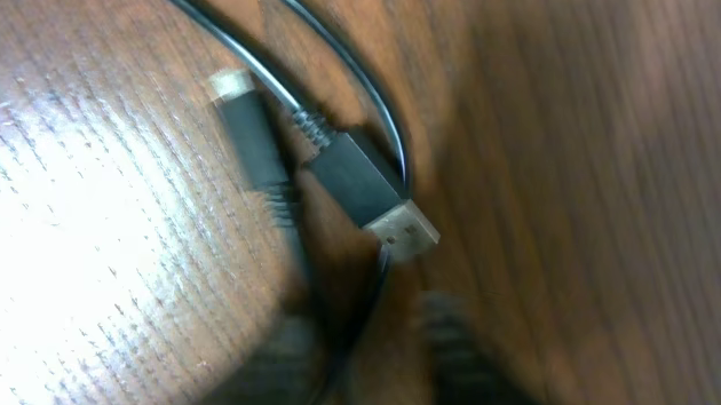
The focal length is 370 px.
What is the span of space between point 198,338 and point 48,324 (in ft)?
0.11

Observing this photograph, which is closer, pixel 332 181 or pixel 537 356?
pixel 332 181

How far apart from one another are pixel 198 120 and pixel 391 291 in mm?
65

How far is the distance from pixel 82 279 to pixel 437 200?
0.09m

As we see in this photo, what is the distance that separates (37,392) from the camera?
0.281 feet

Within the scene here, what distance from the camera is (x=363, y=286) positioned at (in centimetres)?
10.0

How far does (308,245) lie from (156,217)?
37mm

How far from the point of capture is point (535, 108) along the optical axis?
10.5 centimetres

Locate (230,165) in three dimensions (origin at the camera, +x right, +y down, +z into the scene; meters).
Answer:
(-0.031, -0.009, 0.088)

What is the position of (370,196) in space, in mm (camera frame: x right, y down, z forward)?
(2, -2, 91)

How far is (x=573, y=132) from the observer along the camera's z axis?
10.9 centimetres

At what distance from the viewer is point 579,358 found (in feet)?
0.40

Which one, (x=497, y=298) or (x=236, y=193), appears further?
(x=497, y=298)

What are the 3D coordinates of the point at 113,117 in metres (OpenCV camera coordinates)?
(-0.055, -0.019, 0.081)

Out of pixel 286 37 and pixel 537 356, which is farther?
pixel 537 356

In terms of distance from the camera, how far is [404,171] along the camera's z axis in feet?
0.32

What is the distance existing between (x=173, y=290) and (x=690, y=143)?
0.16 m

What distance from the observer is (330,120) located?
9.2 cm

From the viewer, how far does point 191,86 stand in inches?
3.31

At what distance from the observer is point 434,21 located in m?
0.10

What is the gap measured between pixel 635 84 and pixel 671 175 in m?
0.03
